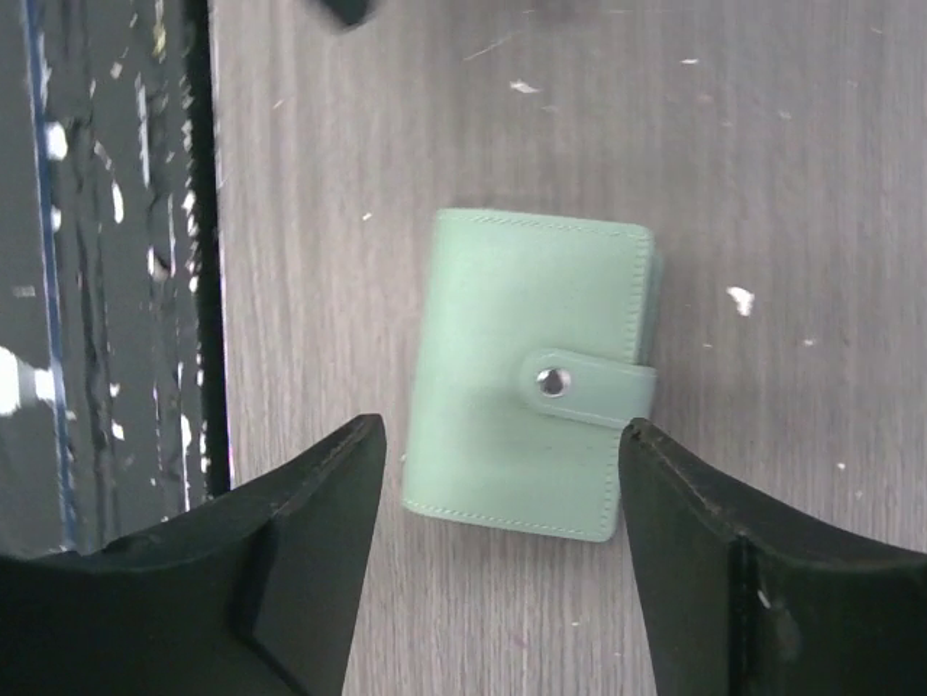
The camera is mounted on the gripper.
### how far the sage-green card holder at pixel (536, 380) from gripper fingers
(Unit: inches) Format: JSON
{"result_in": 2.3}

